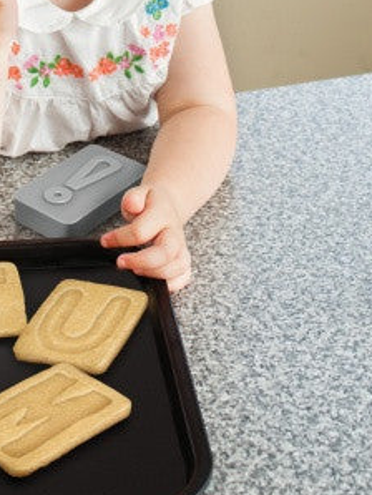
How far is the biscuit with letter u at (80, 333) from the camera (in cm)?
85.5
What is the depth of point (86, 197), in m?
1.021
